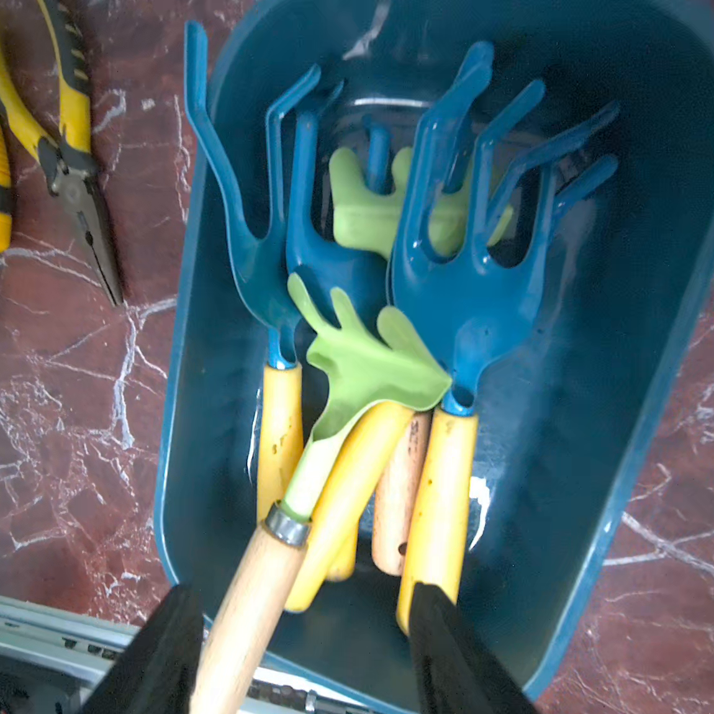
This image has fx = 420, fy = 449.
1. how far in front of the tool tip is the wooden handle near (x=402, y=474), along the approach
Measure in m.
0.089 meters from the fingertips.
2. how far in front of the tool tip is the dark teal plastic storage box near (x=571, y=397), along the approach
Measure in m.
0.089 meters from the fingertips.
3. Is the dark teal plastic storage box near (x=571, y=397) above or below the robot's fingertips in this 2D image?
The dark teal plastic storage box near (x=571, y=397) appears above the robot's fingertips in the 2D image.
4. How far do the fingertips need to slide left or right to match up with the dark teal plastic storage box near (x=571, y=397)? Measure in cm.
About 11.1 centimeters right, I think.
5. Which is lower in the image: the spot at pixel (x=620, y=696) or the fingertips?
The spot at pixel (x=620, y=696) is lower in the image.
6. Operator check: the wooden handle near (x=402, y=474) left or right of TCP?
Right, no doubt.
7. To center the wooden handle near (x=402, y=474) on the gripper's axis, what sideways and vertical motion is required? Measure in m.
It's 0.045 meters right and 0.039 meters down.
